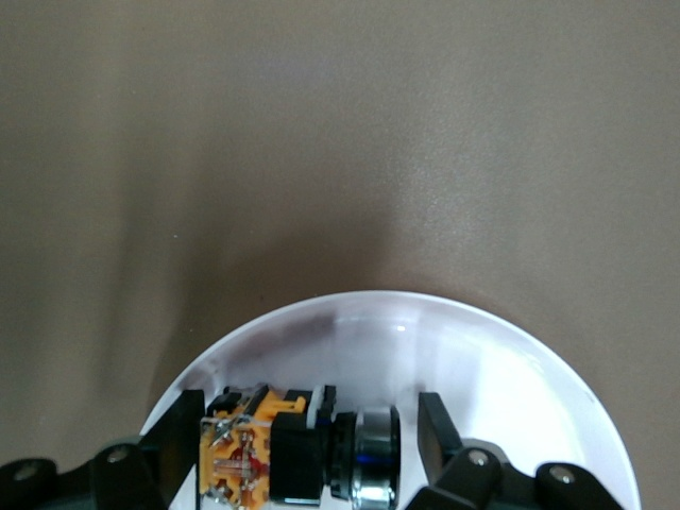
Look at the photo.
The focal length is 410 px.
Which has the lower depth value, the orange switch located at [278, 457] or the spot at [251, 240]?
the orange switch located at [278, 457]
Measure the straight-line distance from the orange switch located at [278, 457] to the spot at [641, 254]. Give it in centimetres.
Best guess: 14.9 cm.
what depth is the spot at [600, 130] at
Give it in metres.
About 0.149 m.
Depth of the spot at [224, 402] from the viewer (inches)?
The depth is 5.5 in.
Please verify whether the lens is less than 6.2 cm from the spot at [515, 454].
no
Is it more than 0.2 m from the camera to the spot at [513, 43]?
no
